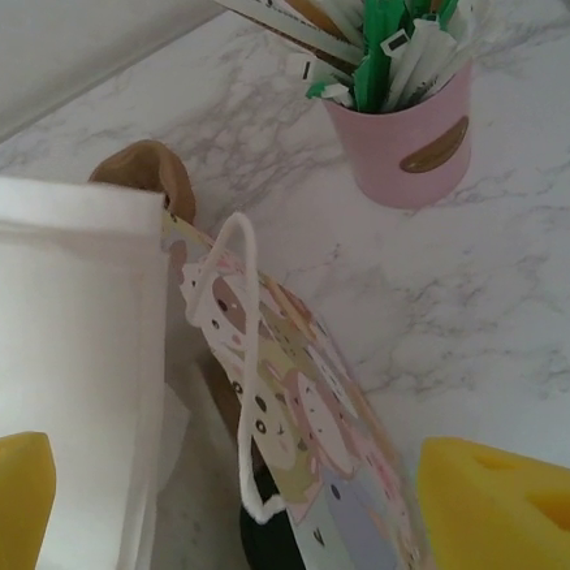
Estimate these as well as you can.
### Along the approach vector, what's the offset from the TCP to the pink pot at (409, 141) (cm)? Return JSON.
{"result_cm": 29.0}

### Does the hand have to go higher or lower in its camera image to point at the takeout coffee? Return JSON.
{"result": "down"}

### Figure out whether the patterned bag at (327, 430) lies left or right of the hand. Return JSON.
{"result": "right"}

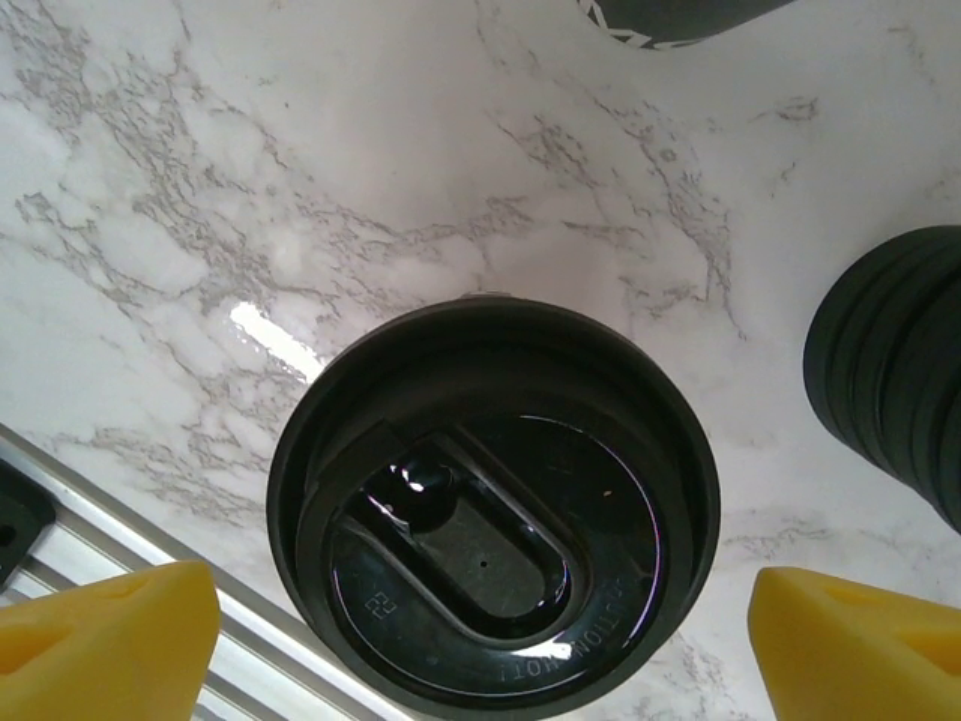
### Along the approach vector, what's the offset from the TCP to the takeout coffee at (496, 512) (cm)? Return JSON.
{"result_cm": 1.0}

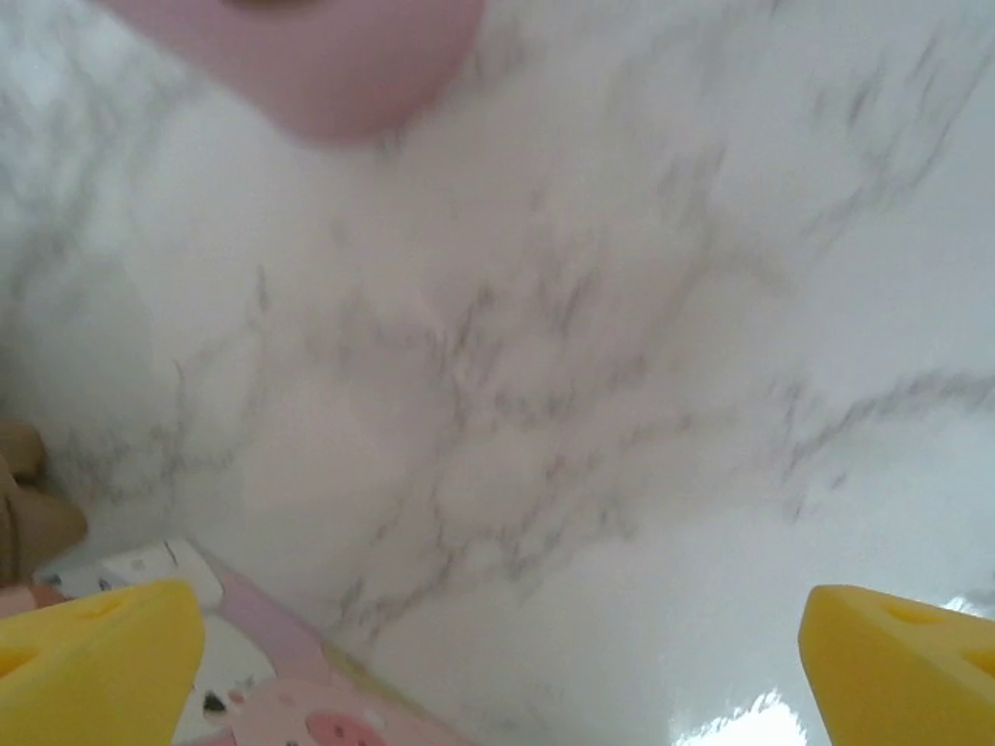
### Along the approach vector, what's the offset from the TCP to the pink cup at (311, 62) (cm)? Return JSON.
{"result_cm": 12.4}

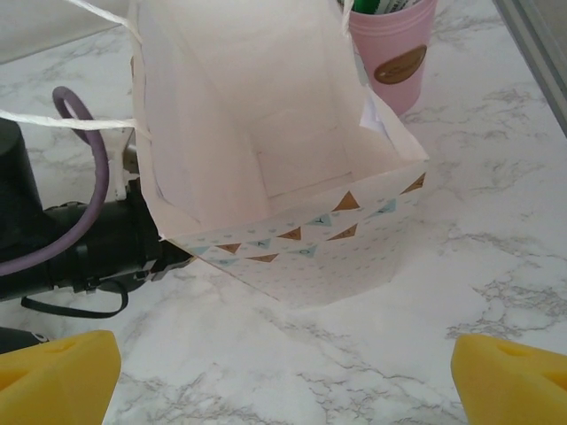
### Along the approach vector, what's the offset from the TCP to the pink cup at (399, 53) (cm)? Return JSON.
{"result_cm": 30.9}

